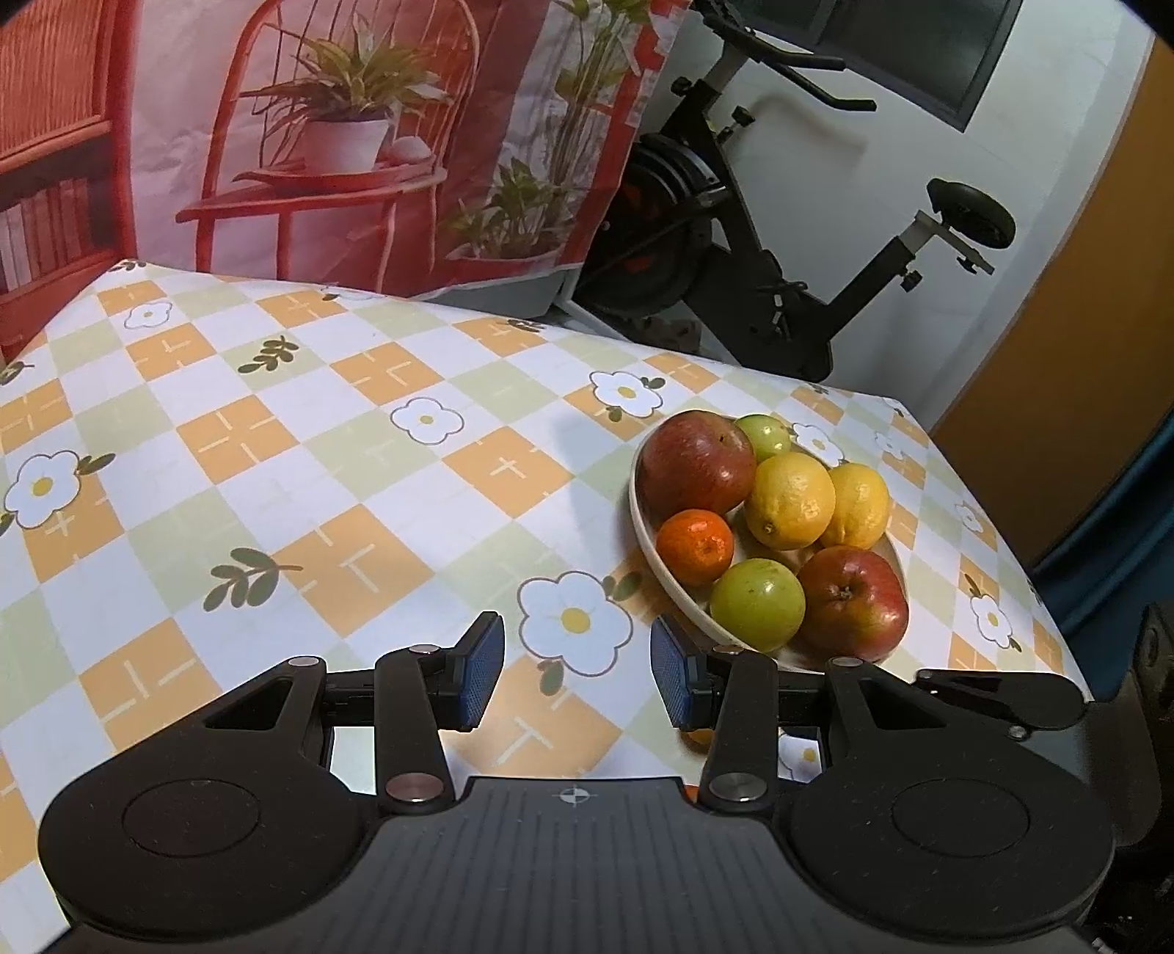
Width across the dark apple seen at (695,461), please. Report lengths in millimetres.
Approximately 66 millimetres
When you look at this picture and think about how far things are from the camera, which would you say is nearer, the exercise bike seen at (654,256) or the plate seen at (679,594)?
The plate
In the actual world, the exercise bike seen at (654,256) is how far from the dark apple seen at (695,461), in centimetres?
Approximately 115.5 centimetres
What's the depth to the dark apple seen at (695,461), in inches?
Approximately 10.8 inches
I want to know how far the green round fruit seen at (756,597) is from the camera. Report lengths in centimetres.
Approximately 24.0 centimetres
